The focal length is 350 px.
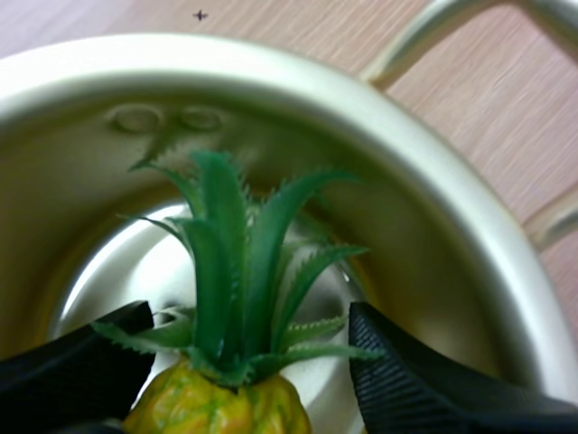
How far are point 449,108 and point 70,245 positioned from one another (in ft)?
0.522

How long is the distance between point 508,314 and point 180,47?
0.085m

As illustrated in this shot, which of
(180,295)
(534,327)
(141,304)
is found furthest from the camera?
(180,295)

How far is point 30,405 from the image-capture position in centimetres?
6.3

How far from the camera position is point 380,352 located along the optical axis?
0.084 meters

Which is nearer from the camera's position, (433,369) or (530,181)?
(433,369)

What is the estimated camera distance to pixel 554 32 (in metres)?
0.155

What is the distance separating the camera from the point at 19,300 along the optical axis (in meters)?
0.117

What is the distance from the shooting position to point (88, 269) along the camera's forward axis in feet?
0.434

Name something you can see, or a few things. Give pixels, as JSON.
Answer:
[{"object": "pineapple", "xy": [216, 411]}]

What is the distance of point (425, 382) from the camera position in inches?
2.54

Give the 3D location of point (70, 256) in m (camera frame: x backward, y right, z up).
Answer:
(-0.127, -0.081, -0.013)

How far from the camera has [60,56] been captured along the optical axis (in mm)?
68

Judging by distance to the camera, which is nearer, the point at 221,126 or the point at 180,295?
the point at 221,126

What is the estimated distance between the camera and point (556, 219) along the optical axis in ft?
0.481

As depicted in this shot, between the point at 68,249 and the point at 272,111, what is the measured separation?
0.316 feet

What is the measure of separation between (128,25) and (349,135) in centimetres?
12.4

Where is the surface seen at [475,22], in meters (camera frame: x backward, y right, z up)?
(-0.154, 0.082, 0.088)
